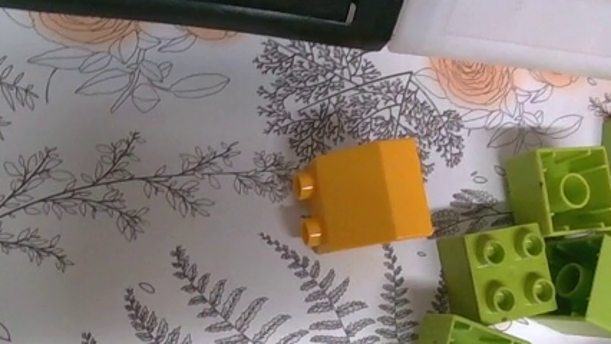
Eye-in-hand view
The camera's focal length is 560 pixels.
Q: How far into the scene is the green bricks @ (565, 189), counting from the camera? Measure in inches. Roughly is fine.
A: Close to 8 inches.
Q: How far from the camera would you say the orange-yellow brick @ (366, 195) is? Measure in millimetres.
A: Depth: 174 millimetres.
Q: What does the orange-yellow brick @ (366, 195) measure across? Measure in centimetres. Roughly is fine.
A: Roughly 4 centimetres.
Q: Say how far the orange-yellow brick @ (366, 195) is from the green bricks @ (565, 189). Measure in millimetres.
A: Just about 86 millimetres.
